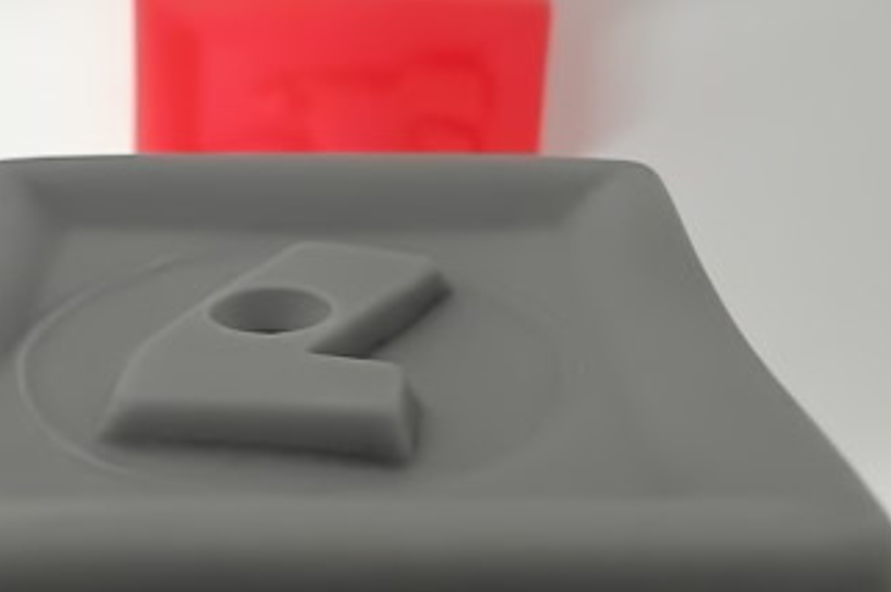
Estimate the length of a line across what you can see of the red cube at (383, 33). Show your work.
Real size ≈ 5.2 cm
Endpoints: (139, 33), (546, 33)
Size in the image = 546 - 139 = 407 px
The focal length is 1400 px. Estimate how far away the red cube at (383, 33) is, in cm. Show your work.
Depth = focal length * real size / size in the image = 1400 * 5.2 / 407 = 17.9 cm
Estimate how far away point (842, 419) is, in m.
0.254
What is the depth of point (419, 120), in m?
0.185
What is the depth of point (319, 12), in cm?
18.0
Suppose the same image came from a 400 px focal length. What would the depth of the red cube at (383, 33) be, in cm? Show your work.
Depth = focal length * real size / size in the image = 400 * 5.2 / 407 = 5.1 cm
